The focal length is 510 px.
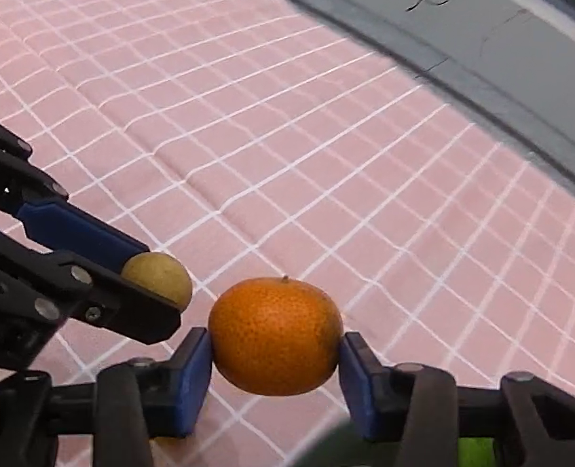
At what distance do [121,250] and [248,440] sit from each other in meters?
0.137

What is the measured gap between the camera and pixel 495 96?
151.0 cm

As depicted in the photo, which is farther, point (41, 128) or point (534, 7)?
point (534, 7)

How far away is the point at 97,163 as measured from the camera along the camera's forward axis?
36.4 cm

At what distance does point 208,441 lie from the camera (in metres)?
0.255

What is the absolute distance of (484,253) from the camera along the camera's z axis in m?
0.405

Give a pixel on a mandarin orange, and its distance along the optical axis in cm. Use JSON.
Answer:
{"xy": [276, 337], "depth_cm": 13.8}

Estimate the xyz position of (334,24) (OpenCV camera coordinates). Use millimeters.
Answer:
(155, -685, 1567)

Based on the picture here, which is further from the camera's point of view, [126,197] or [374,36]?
[374,36]

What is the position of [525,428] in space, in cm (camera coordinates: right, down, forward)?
(3.8, 3.1, 7.1)

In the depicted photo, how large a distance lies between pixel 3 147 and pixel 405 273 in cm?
28.6

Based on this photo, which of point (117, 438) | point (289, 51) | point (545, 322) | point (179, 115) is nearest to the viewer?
point (117, 438)

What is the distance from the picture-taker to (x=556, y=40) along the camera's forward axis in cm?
131.8

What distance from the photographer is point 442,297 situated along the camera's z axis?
1.187 ft

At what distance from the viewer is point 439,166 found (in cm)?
46.8

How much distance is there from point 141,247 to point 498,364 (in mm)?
266

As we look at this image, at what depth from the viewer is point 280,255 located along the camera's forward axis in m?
0.351

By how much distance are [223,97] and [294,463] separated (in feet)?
1.069
